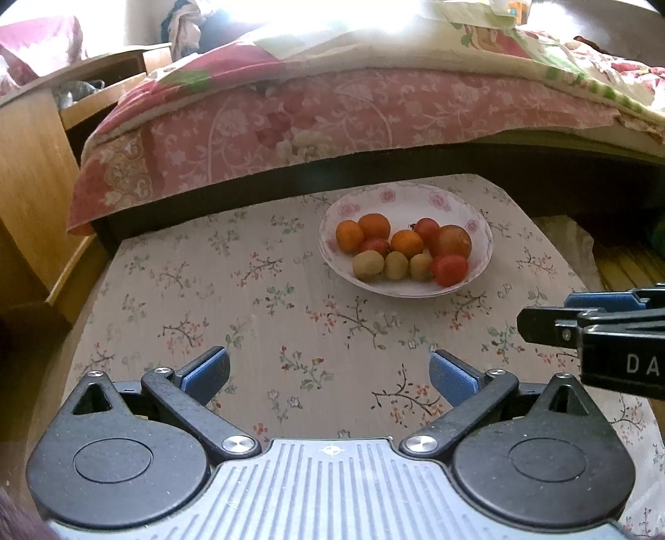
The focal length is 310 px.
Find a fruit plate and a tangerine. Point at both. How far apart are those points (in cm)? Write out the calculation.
Fruit plate: at (402, 203), depth ≈ 37.0 cm
Tangerine: at (349, 235), depth ≈ 31.2 cm
Gap in the image plane ≈ 8.6 cm
Depth gap = 37.0 − 31.2 = 5.8 cm
Total distance = √(gap in the image plane² + depth gap²) = √(8.6² + 5.8²) = 10.4 cm
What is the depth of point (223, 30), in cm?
179.0
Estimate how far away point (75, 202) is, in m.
0.336
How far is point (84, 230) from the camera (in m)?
0.377
